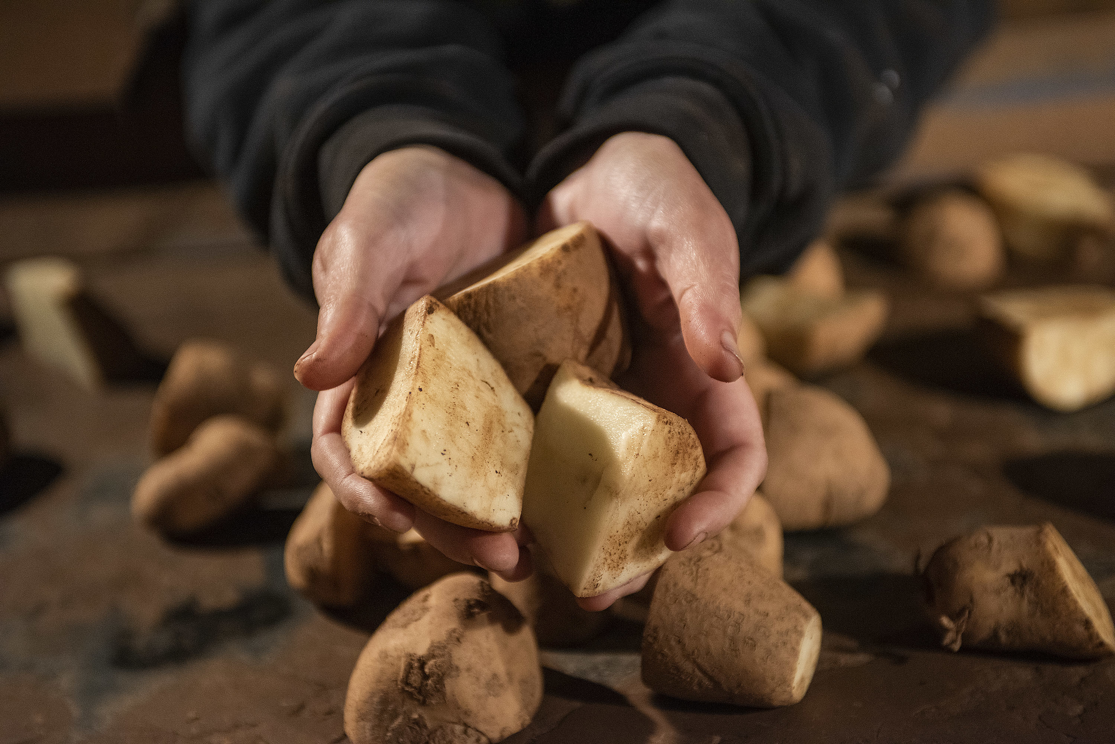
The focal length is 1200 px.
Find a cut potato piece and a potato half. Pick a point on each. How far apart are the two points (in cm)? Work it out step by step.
Cut potato piece: at (439, 421), depth ≈ 38.2 cm
Potato half: at (606, 481), depth ≈ 39.3 cm
Gap in the image plane ≈ 5.7 cm
Depth gap = 39.3 - 38.2 = 1.1 cm
Straight-line distance = √(gap in the image plane² + depth gap²) = √(5.7² + 1.1²) = 5.8 cm
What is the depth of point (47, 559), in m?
0.551
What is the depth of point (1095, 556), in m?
0.491
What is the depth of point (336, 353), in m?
0.387
